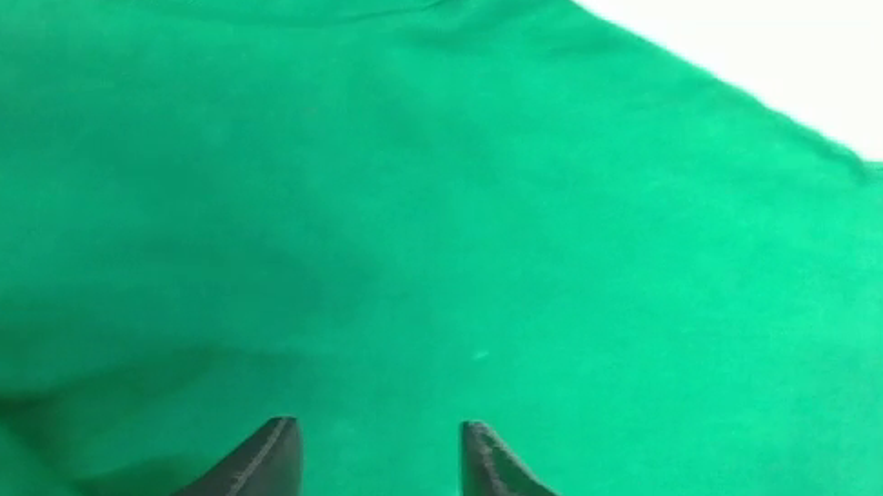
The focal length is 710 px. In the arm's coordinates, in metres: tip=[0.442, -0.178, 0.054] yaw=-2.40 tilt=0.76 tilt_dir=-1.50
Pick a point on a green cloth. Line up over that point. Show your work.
Green cloth: at (197, 155)
Spot straight below the gripper: (303, 375)
Gap right in the picture: about -0.023 m
Gap up in the picture: about 0.055 m
Picture right, in the arm's axes = (cos(yaw), sin(yaw)) = (cos(-2.40), sin(-2.40)) = (-0.737, -0.675)
Picture up, in the arm's axes = (-sin(yaw), cos(yaw)) = (0.675, -0.737)
Move = gap right * picture right + gap up * picture up = -0.023 * (-0.737, -0.675) + 0.055 * (0.675, -0.737) = (0.054, -0.025) m
Target = tip + move = (0.442, -0.178) + (0.054, -0.025) = (0.496, -0.203) m
Length of the move = sqrt(0.054^2 + (-0.025)^2) = 0.060 m
Lined up already (within 0.02 m)? 0.060 >= 0.02, so no
